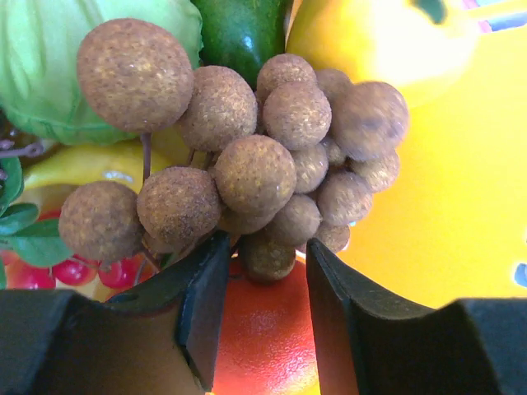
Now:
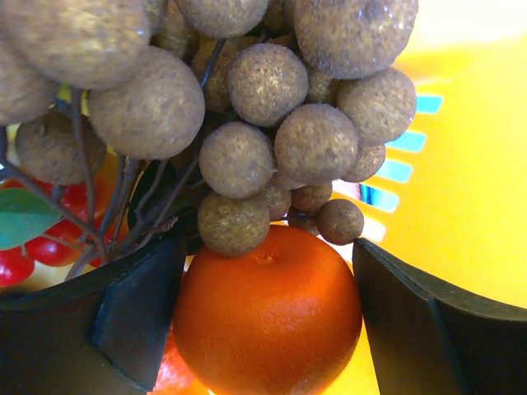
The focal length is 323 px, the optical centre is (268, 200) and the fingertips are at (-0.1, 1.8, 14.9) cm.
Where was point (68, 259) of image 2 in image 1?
[87, 279]
